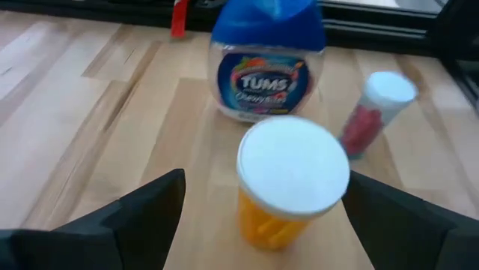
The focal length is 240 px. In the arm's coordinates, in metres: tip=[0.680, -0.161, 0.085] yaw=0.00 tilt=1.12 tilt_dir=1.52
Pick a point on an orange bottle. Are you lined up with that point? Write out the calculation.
Orange bottle: pixel (288, 184)
Spot straight below the gripper: (264, 179)
Error right in the image: about 0.006 m
Error up in the image: about -0.012 m
Image right, in the arm's axes = (cos(yaw), sin(yaw)) = (cos(0.00), sin(0.00)) = (1.000, 0.000)
Image up, in the arm's axes = (-sin(yaw), cos(yaw)) = (0.000, 1.000)
Move = error right * image right + error up * image up = 0.006 * (1.000, 0.000) + (-0.012) * (0.000, 1.000) = (0.006, -0.012) m
New position = tip + move = (0.680, -0.161) + (0.006, -0.012) = (0.686, -0.173) m
Distance to move = sqrt(0.006^2 + (-0.012)^2) = 0.013 m
Lined up (within 0.02 m)? 0.013 < 0.02, so yes
